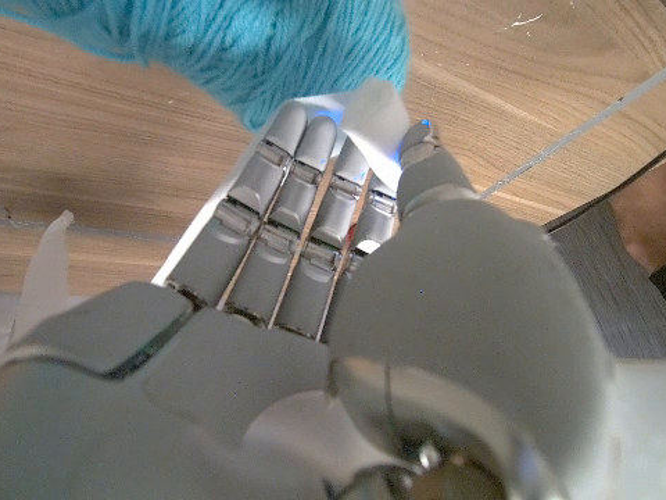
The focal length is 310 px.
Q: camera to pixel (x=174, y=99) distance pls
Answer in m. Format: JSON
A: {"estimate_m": 0.265}
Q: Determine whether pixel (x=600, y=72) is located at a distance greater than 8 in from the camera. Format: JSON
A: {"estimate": true}
